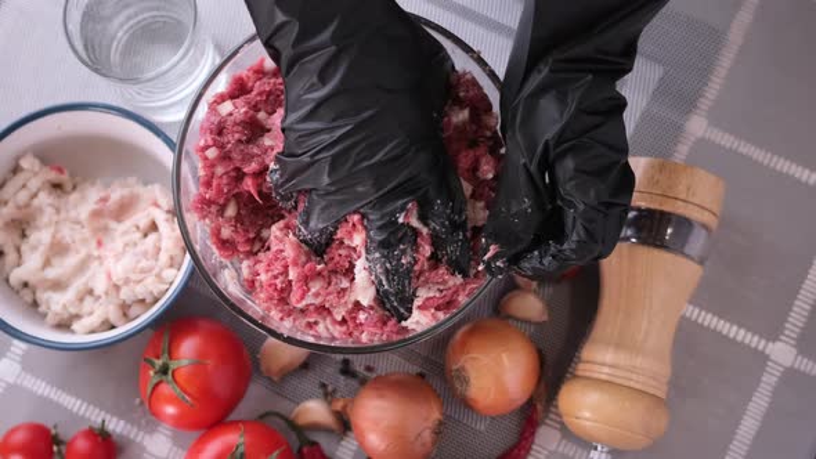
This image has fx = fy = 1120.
how wide the red tomato seen at (194, 373) is? Use meters. No need to be exact. Leave out the unit. 0.07
What's the glass bowl seen at (231, 271)'s width? Use meters. No need to be exact. Leave out the unit. 0.22
Do you know how wide the yellow onion seen at (493, 367) is? Use meters. No need to be exact. Leave out the unit. 0.06
